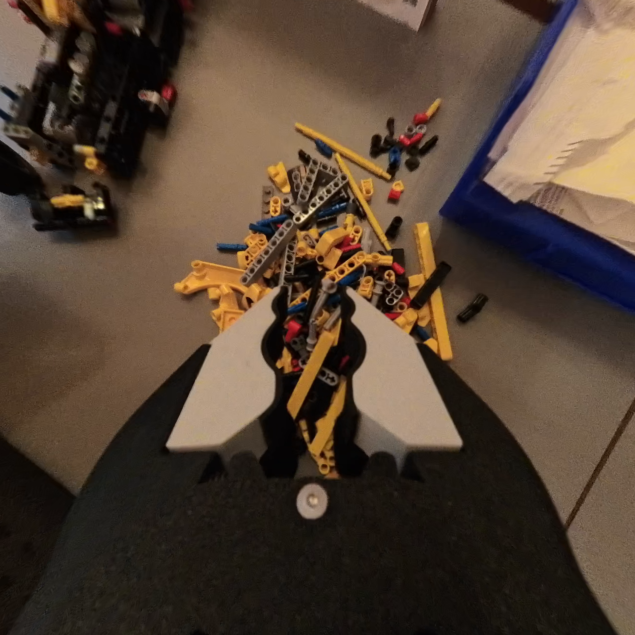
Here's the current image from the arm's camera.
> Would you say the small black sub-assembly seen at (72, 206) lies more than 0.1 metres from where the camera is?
Yes.
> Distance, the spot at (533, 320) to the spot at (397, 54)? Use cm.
roughly 23.8 centimetres
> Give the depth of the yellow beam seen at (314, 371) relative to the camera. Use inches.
Roughly 6.9 inches.
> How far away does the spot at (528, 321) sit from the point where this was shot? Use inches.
It's roughly 7.8 inches from the lens.
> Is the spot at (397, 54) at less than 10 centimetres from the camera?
No.
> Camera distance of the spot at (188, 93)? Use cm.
I'd estimate 22.0 centimetres.
